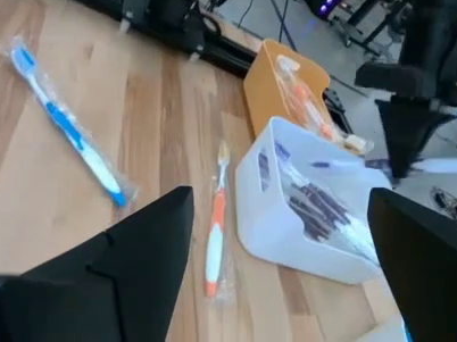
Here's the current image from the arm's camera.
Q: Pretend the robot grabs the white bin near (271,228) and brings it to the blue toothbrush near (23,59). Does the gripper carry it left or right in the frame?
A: left
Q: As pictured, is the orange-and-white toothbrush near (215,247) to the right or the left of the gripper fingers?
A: left
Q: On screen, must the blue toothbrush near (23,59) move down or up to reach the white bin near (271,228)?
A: down
